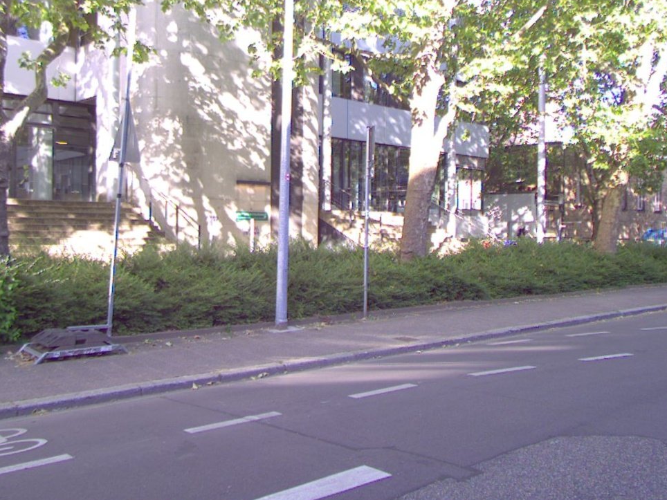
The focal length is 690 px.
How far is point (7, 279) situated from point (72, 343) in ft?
3.83

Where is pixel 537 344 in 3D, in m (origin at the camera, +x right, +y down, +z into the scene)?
(2.91, 1.30, 10.27)

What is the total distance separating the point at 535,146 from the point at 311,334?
1430 inches

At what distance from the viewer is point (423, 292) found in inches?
529

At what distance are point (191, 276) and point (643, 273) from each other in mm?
14616

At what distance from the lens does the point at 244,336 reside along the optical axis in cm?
963

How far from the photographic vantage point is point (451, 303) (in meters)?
13.9

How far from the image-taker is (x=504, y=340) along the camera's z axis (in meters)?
10.7

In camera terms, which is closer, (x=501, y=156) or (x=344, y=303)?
(x=344, y=303)

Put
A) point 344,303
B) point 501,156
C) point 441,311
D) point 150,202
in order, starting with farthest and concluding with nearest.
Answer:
point 501,156
point 150,202
point 441,311
point 344,303

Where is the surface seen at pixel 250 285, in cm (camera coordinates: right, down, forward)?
(-135, 56, 1095)

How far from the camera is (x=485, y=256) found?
16962 mm

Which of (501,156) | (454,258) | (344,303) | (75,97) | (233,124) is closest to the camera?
(344,303)

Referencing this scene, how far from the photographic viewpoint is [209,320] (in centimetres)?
996

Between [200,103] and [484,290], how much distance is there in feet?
30.7

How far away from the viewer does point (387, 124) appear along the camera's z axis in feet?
105

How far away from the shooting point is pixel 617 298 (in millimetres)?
16729

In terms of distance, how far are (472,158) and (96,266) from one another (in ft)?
99.5

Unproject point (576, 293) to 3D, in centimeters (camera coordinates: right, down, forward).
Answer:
(579, 100, 1720)

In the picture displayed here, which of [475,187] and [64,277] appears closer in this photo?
[64,277]

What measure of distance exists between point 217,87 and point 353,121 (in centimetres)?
1186

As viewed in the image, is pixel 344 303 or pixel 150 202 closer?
pixel 344 303

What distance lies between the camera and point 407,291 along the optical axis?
516 inches
